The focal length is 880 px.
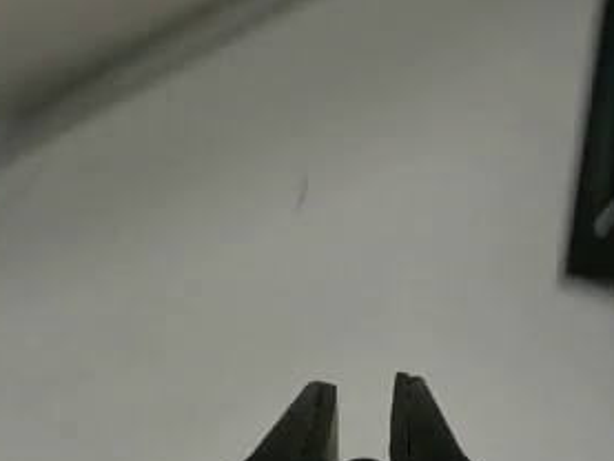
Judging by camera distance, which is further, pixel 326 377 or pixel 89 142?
pixel 89 142

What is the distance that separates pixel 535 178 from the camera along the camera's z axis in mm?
382

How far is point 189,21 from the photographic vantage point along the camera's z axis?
64.0 cm

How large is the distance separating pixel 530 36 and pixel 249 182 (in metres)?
0.200

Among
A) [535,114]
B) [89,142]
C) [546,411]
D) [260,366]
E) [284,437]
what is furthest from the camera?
[89,142]

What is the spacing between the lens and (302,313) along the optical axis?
0.477 metres

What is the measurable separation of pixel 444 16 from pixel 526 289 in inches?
6.05

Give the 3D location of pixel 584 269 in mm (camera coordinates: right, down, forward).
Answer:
(69, 10, 212)

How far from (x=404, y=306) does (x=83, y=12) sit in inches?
14.07

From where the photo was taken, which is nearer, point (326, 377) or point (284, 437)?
point (284, 437)

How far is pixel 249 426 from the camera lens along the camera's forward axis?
489 millimetres

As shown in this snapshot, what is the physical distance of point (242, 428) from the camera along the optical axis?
49.3 centimetres

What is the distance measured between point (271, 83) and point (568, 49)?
0.680 feet

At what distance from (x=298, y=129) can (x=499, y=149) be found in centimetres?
14.6

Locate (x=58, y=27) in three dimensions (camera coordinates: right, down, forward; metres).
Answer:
(-0.180, -0.148, 0.673)

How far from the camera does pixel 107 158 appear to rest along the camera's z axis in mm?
667

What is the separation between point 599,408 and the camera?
0.336 meters

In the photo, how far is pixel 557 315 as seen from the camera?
0.360 meters

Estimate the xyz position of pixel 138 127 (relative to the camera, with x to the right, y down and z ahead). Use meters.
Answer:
(-0.118, -0.072, 0.644)

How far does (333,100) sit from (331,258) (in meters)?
0.091

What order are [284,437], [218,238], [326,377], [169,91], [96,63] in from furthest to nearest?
[96,63], [169,91], [218,238], [326,377], [284,437]

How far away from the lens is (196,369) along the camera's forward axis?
0.535m

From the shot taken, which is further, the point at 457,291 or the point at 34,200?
the point at 34,200
